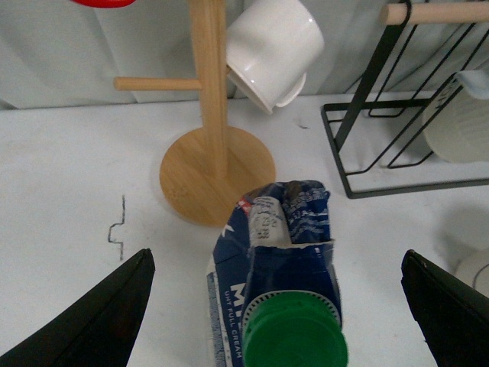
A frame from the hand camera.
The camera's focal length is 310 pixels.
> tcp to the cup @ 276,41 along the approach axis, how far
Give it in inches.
Roughly 6.3 inches ahead of the tips.
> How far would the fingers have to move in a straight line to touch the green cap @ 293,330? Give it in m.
Looks like 0.026 metres.
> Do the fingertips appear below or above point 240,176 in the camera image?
The fingertips appear below point 240,176 in the camera image.
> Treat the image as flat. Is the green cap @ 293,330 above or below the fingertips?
The green cap @ 293,330 appears below the fingertips in the image.
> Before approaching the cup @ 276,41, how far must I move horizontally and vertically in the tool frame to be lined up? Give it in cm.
Go 1.4 centimetres right and 5.2 centimetres up.
